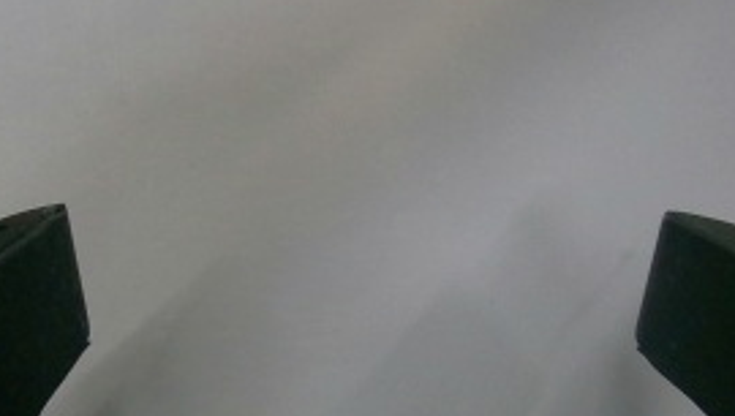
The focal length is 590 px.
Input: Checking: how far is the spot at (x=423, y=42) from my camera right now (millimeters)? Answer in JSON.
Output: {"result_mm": 152}
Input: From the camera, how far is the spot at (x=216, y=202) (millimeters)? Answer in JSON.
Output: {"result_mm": 127}
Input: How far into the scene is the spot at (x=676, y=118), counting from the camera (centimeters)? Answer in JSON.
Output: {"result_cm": 14.7}
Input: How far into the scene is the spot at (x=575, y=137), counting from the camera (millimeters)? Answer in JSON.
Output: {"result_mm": 143}
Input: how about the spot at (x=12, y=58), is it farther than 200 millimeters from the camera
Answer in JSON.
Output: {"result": false}
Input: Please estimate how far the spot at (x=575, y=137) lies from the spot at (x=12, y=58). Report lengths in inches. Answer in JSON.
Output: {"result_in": 5.4}
